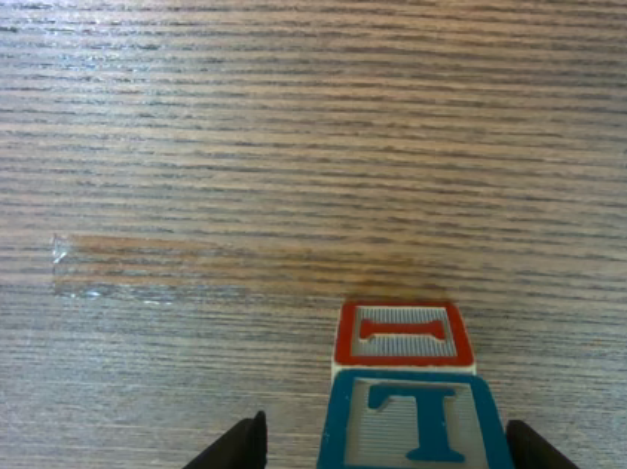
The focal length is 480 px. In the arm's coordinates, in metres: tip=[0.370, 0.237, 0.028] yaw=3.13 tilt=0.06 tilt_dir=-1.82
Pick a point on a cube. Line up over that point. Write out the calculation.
Cube: pixel (398, 336)
Spot straight below the gripper: (381, 343)
Error right in the image ≈ 0.004 m
Error up in the image ≈ 0.013 m
Image right, in the arm's axes = (cos(yaw), sin(yaw)) = (cos(3.13), sin(3.13)) = (-1.000, 0.012)
Image up, in the arm's axes = (-sin(yaw), cos(yaw)) = (-0.012, -1.000)
Move = error right × image right + error up × image up = 0.004 × (-1.000, 0.012) + 0.013 × (-0.012, -1.000) = (-0.004, -0.013) m
Goal = tip + move = (0.370, 0.237) + (-0.004, -0.013) = (0.366, 0.224) m
Length of the move = √((-0.004)² + (-0.013)²) = 0.014 m
Lined up already (within 0.02 m)? 0.014 < 0.02, so yes
